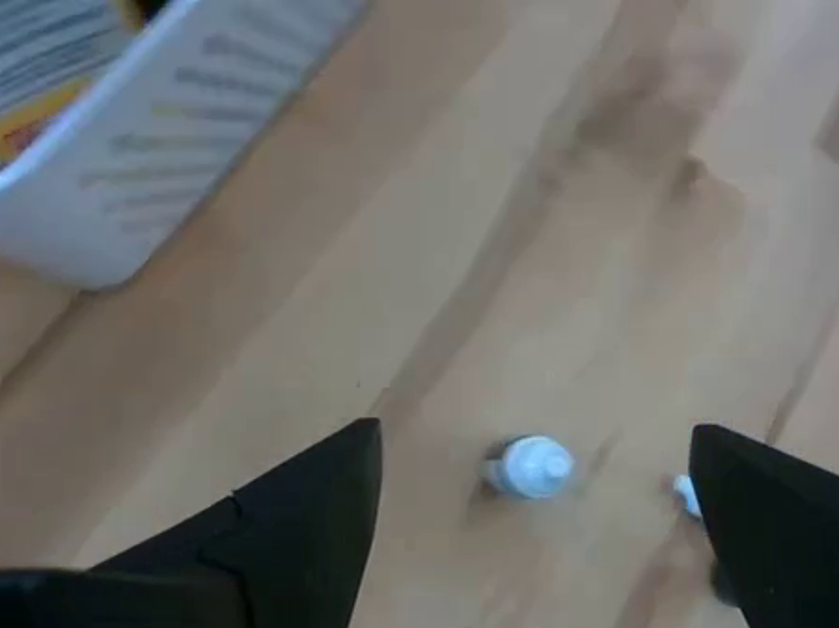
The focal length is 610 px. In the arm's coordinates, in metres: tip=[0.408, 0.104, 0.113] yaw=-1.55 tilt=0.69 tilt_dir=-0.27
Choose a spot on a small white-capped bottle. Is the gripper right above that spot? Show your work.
Small white-capped bottle: at (532, 464)
Where the gripper would land: (450, 484)
Error right in the image: about 0.016 m
Error up in the image: about 0.003 m
Image right, in the arm's axes = (cos(yaw), sin(yaw)) = (cos(-1.55), sin(-1.55)) = (0.021, -1.000)
Image up, in the arm's axes = (-sin(yaw), cos(yaw)) = (1.000, 0.021)
Move = error right * image right + error up * image up = 0.016 * (0.021, -1.000) + 0.003 * (1.000, 0.021) = (0.003, -0.016) m
New position = tip + move = (0.408, 0.104) + (0.003, -0.016) = (0.411, 0.088) m
Length of the move = sqrt(0.003^2 + (-0.016)^2) = 0.016 m
Lined up (within 0.02 m)? 0.016 < 0.02, so yes
